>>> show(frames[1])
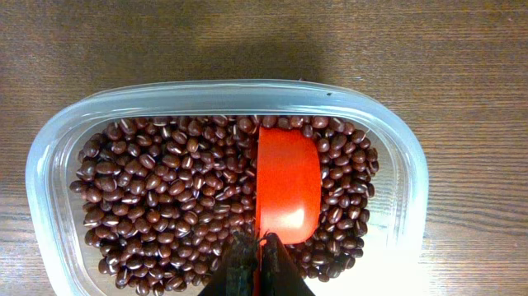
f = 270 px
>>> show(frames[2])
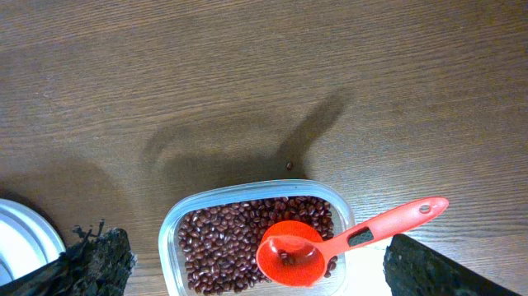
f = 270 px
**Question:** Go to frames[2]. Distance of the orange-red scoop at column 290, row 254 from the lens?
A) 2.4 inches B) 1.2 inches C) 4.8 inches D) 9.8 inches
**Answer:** D

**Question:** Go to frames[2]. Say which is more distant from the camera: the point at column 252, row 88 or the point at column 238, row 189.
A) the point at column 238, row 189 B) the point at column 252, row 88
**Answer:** B

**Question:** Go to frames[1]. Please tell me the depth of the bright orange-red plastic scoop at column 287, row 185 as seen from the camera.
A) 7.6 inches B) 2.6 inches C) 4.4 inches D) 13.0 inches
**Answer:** C

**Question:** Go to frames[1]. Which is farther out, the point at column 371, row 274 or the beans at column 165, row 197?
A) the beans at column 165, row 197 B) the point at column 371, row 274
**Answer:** B

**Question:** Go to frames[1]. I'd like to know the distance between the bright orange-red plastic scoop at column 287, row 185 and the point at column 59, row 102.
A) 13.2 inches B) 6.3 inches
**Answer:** B

